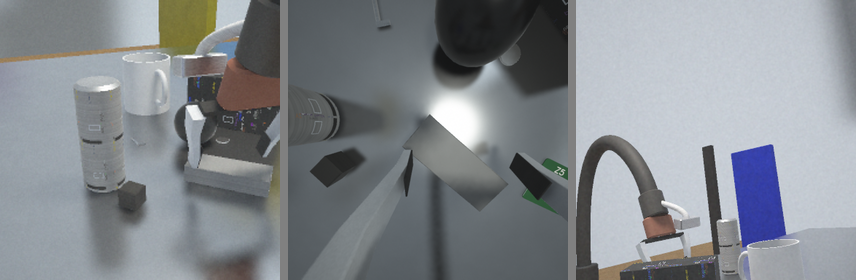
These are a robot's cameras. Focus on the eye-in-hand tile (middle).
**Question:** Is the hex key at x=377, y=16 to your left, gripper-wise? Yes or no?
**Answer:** Yes.

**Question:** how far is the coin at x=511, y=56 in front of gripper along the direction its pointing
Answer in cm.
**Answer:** 6.1 centimetres.

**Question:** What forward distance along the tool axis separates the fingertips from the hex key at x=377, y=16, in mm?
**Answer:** 71 millimetres.

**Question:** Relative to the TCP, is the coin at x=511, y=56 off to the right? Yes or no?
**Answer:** Yes.

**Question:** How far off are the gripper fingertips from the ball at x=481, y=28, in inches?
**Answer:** 3.5 inches.

